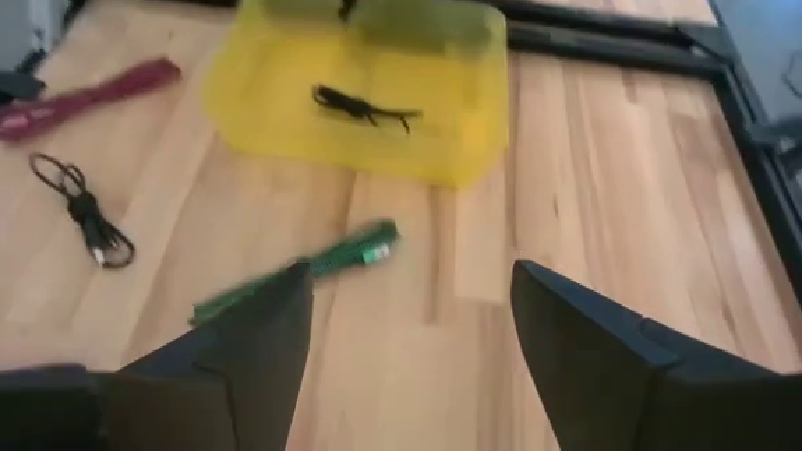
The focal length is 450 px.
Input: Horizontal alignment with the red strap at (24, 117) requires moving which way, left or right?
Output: Left
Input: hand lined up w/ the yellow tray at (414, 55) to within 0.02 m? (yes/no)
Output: No
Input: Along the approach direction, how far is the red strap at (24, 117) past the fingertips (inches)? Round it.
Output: About 12 in
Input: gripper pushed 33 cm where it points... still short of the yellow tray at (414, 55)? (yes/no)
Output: Yes
